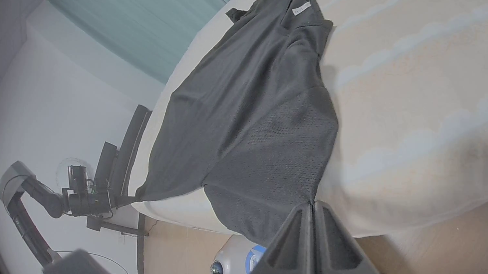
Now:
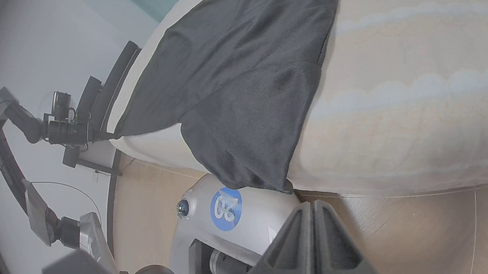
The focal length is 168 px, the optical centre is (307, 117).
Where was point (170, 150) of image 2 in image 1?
[196, 216]
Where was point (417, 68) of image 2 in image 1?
[440, 106]
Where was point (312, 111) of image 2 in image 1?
[338, 178]
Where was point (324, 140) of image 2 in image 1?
[357, 206]
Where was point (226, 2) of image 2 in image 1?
[223, 61]
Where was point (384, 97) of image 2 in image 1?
[412, 149]
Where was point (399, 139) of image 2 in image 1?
[437, 189]
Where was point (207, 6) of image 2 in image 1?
[206, 67]
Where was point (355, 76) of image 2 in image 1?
[375, 131]
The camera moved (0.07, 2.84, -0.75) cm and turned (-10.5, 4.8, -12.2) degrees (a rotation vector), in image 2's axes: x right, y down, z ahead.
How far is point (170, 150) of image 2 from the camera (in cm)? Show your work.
Match in image 1: (196, 216)
Lens distortion: too large to triangulate
Depth ~ 23.2 cm
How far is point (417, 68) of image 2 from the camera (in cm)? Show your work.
Match in image 1: (440, 106)
Lens distortion: too large to triangulate
Depth ~ 10.4 cm
